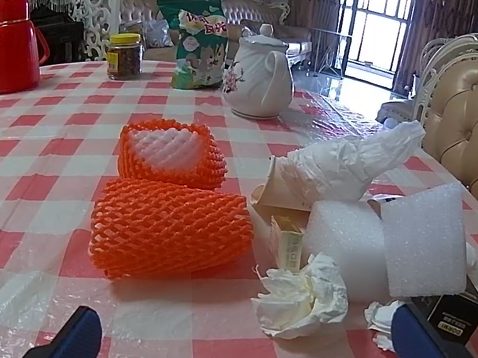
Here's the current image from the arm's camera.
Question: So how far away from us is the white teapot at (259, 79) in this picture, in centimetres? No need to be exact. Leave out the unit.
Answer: 56

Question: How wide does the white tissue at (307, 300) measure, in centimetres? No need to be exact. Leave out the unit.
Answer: 4

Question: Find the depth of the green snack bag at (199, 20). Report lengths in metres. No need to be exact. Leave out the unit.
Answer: 0.67

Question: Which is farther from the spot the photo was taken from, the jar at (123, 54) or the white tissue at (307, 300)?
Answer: jar

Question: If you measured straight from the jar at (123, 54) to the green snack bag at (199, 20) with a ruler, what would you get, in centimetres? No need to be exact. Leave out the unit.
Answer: 20

